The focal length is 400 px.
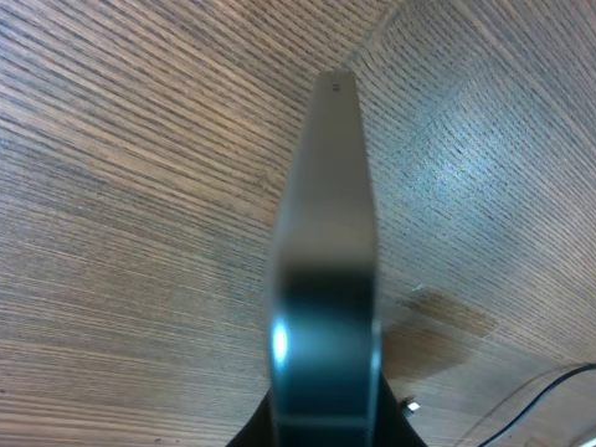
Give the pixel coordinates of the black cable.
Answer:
[553,384]

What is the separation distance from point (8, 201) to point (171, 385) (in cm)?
11.8

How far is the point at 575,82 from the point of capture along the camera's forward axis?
0.142 metres

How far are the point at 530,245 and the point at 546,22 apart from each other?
0.372 feet

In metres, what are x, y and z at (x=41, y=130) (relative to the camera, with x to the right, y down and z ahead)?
(-0.070, -0.025, 0.116)

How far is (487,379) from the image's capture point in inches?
11.39

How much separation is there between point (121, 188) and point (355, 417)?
0.106 meters

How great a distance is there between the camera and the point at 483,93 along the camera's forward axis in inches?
5.40

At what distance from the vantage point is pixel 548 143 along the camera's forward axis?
0.517 feet

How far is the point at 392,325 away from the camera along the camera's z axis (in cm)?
21.5

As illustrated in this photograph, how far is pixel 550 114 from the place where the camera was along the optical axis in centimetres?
14.9

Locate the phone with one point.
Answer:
(327,236)

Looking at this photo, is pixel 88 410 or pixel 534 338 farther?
pixel 534 338

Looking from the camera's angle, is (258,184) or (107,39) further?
(258,184)

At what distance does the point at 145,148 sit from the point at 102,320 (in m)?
0.080

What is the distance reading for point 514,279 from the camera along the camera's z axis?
21.4cm

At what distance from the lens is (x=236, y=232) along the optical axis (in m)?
0.153

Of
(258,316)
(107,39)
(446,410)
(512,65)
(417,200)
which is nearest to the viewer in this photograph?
(107,39)

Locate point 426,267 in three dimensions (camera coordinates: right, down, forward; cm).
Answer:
(6.2, 2.1, 19.0)
